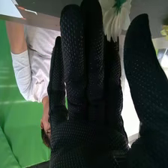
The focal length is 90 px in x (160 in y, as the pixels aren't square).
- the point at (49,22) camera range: 259 mm
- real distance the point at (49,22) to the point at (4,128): 1297 mm
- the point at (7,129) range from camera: 1091 mm
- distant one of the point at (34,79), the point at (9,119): The point at (9,119)
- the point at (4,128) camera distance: 1074 mm
